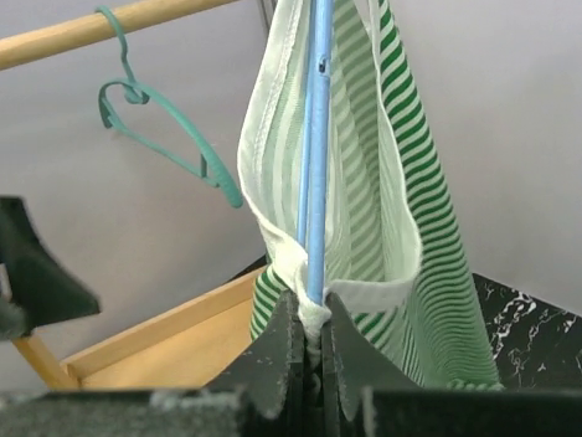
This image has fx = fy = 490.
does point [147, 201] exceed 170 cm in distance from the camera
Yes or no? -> No
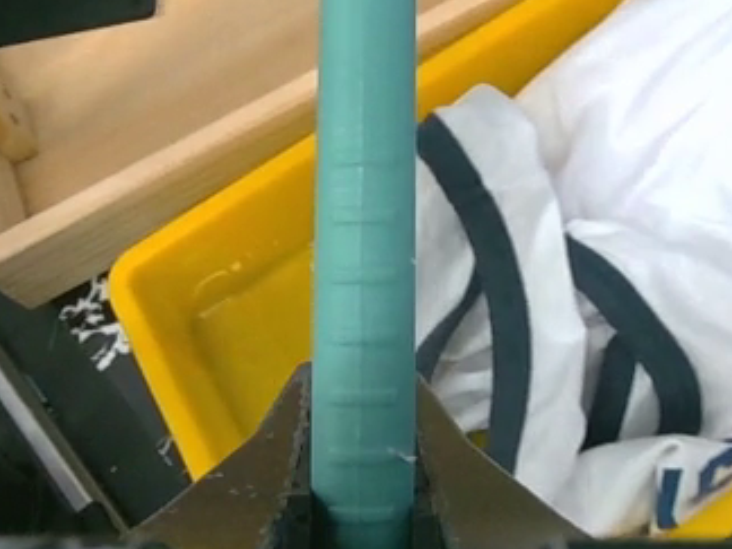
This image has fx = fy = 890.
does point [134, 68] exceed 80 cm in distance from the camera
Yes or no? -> No
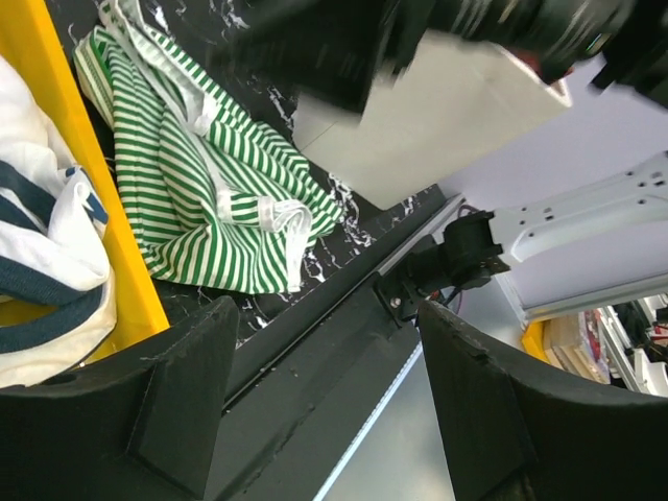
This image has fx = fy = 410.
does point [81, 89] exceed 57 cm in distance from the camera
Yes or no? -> No
